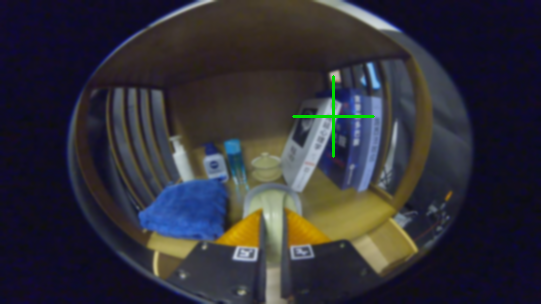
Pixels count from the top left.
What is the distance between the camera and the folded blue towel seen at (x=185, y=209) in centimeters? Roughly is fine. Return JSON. {"result_cm": 20}
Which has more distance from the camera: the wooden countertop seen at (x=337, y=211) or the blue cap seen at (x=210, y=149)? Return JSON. {"result": "blue cap"}
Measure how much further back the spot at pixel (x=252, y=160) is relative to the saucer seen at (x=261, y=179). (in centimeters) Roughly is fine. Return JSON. {"result_cm": 8}
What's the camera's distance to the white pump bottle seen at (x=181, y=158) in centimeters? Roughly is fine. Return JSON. {"result_cm": 32}
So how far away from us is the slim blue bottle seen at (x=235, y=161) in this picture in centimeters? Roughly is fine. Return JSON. {"result_cm": 35}
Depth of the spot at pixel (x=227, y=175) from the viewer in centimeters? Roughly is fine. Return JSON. {"result_cm": 40}
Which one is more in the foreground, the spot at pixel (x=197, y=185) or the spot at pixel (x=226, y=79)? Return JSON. {"result": "spot at pixel (x=197, y=185)"}
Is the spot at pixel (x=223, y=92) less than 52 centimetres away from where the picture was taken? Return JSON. {"result": true}
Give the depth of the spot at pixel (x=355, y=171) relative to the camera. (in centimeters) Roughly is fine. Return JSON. {"result_cm": 29}
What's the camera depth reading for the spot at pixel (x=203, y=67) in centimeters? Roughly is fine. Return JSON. {"result_cm": 23}
